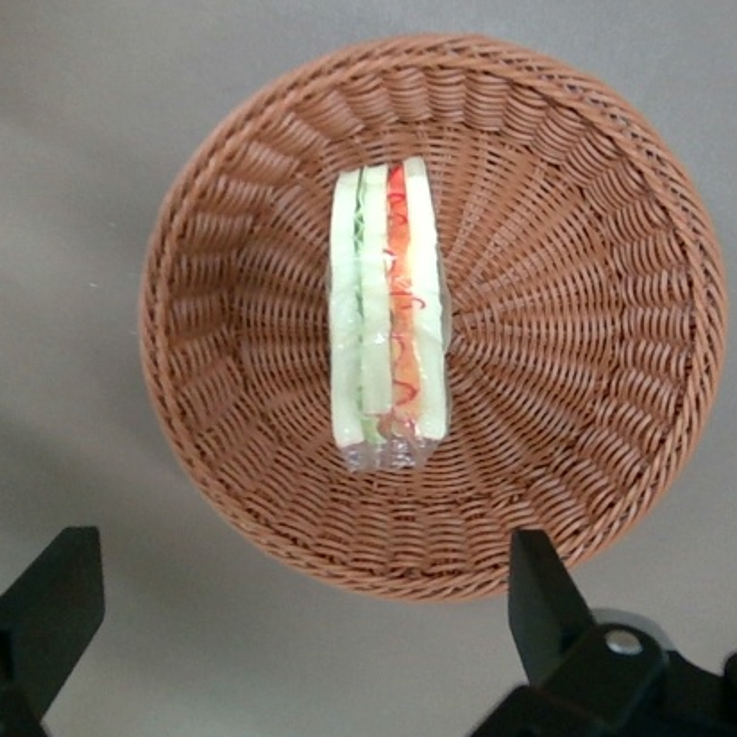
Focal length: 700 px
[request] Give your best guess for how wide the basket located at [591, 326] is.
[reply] 290 mm
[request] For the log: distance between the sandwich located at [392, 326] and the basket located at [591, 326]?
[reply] 139 mm
